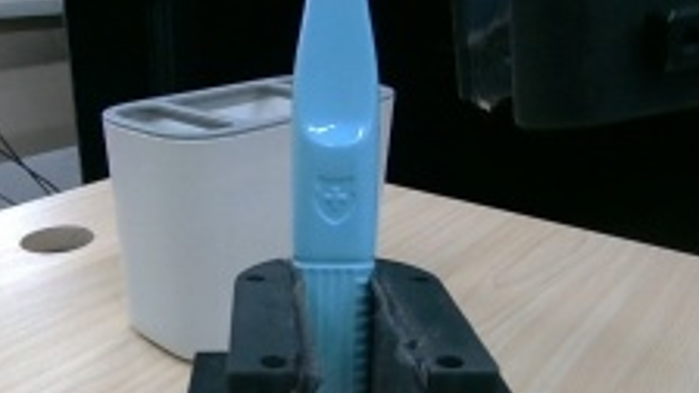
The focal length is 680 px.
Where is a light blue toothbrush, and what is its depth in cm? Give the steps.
Pixel: (335, 95)
Edges: (296, 268), (371, 268)
Span in the image = 371 − 296 = 75 px
Actual span ≈ 1.0 cm
Depth = focal length × actual span / span in the image = 680 × 1.0 / 75 = 9.1 cm
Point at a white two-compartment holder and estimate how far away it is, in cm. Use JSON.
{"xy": [198, 141], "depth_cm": 27.2}
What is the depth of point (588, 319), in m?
0.374
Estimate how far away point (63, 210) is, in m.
0.512
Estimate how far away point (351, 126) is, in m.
0.086
